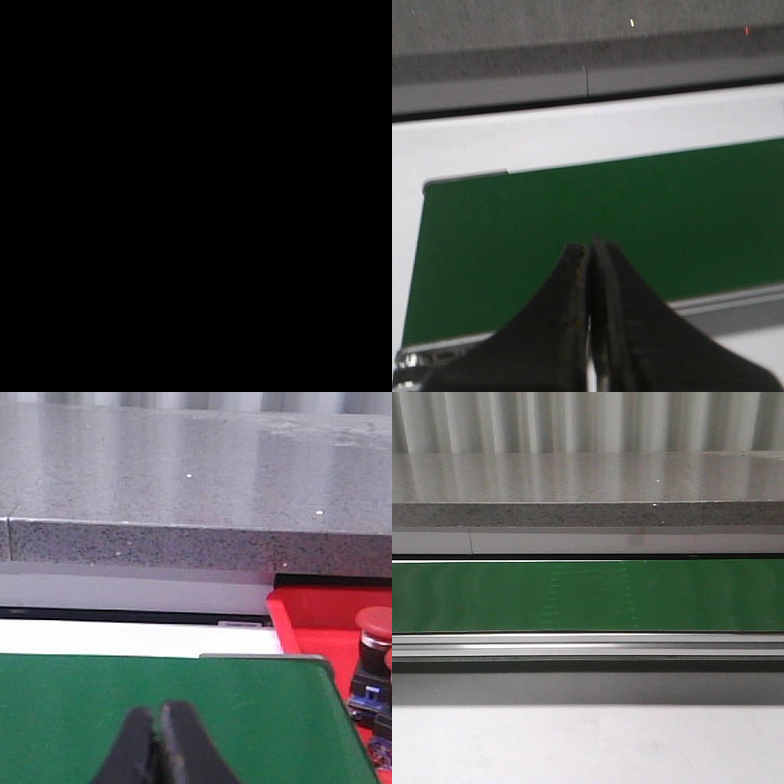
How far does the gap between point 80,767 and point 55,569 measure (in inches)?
11.01

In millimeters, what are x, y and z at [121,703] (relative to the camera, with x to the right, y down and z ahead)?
(-39, 60, 335)

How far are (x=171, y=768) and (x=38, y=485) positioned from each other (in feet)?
1.765

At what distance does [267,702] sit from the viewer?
0.345 m

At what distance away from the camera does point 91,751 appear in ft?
0.982

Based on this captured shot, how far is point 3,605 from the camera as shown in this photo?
0.562m

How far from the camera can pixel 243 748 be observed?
310 millimetres

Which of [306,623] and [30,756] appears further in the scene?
[306,623]

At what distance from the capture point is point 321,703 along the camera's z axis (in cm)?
34.7

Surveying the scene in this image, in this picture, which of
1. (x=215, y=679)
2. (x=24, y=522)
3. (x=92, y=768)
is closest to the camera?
(x=92, y=768)

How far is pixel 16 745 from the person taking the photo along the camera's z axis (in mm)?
301

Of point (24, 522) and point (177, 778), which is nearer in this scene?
point (177, 778)

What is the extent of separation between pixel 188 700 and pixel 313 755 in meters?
0.070

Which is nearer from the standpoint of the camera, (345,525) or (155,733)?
(155,733)

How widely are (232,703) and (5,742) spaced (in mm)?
117

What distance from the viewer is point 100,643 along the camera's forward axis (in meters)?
0.527

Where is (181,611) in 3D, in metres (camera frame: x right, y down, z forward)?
(-0.013, 0.021, 0.573)

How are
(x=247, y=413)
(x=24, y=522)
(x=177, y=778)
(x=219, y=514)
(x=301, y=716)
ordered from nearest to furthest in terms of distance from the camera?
(x=177, y=778) → (x=301, y=716) → (x=24, y=522) → (x=219, y=514) → (x=247, y=413)

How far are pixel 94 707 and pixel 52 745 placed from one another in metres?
0.035

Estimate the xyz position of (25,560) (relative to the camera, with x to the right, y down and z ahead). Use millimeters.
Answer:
(-141, -23, 525)

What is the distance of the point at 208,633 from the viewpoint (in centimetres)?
55.3

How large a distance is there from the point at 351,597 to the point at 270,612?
7.4 centimetres

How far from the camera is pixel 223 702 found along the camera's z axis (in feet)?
1.123
